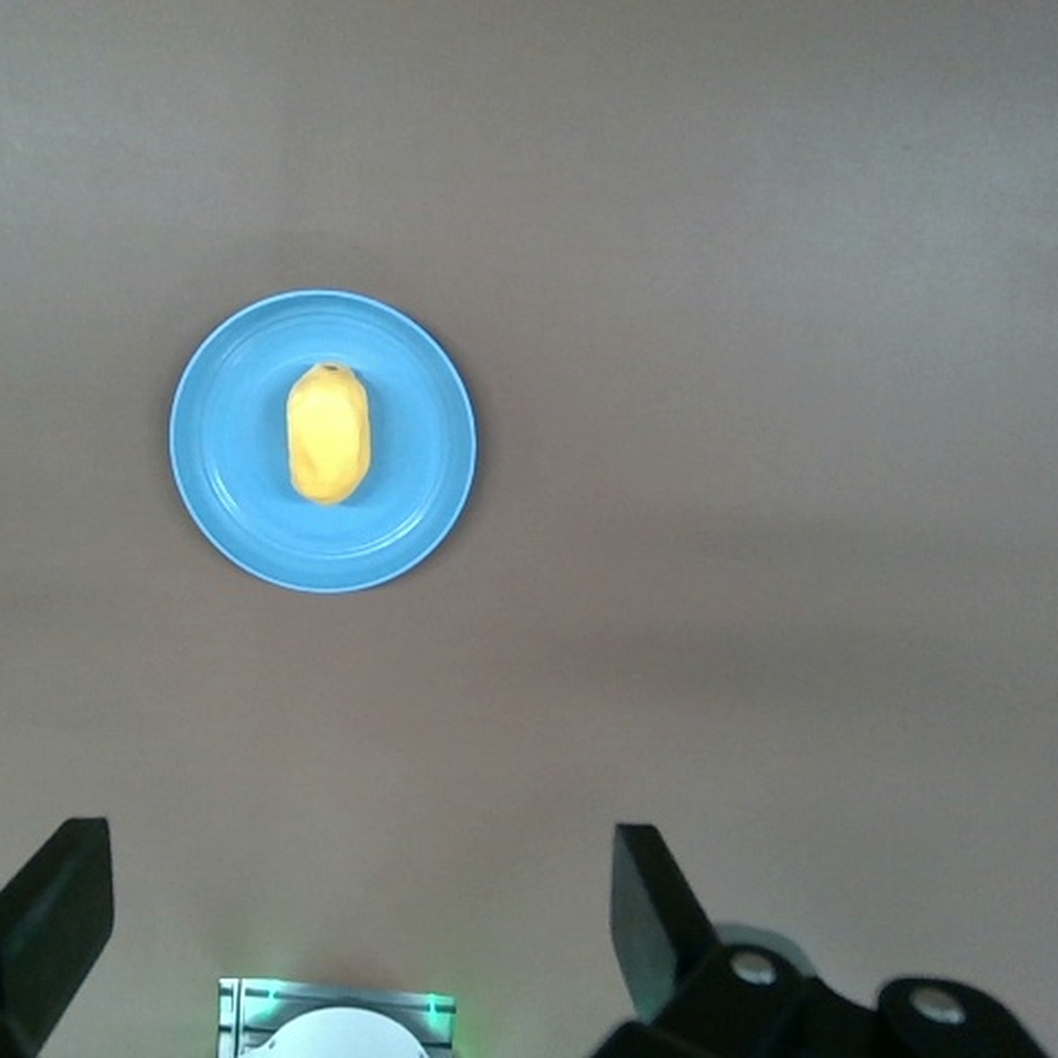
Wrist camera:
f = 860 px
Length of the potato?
It measures roughly 3.4 in.
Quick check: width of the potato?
Best guess: 1.9 in.
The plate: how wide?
About 7.8 in.
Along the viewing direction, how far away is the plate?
Looks like 22.5 in.
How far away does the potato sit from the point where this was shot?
It's about 20.3 in away.
